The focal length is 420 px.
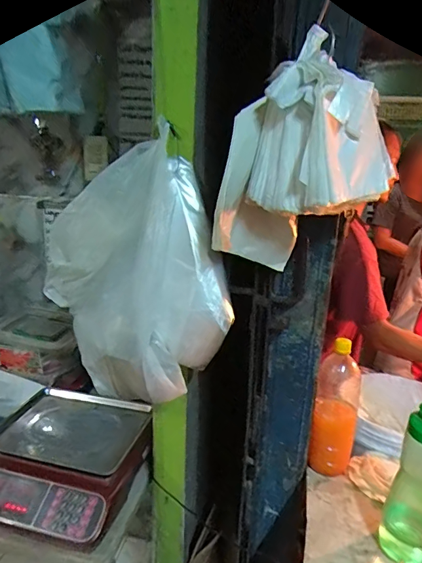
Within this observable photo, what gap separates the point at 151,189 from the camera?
0.691 metres

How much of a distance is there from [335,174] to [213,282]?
0.817 feet

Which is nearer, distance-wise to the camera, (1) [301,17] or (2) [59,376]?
(1) [301,17]

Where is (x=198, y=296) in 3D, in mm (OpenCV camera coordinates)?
(-21, 24, 682)

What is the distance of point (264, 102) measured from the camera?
58.8cm

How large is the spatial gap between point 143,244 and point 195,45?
32.5 centimetres

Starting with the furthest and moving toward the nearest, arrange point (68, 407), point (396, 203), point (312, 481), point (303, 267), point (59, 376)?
1. point (396, 203)
2. point (59, 376)
3. point (68, 407)
4. point (312, 481)
5. point (303, 267)

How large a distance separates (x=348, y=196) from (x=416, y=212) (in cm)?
202.3

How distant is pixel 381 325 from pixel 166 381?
73.8cm

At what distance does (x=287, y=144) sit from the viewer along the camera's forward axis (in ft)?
1.885

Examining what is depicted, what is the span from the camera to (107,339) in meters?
0.735

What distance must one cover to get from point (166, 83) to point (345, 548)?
807mm

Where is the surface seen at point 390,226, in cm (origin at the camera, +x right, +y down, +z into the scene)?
(102.1, -31.2, 240.0)

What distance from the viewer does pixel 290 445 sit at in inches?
33.40

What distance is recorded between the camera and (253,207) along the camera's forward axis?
0.640 meters

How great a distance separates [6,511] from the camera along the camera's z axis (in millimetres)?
791

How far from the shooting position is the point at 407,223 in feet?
7.766

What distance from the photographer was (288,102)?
1.759 ft

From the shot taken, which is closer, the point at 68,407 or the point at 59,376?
the point at 68,407

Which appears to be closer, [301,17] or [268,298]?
[301,17]

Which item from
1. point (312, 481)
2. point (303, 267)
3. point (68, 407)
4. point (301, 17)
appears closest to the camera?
point (301, 17)

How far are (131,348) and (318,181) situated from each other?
15.93 inches

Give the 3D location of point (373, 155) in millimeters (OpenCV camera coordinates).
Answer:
(235, -181, 608)
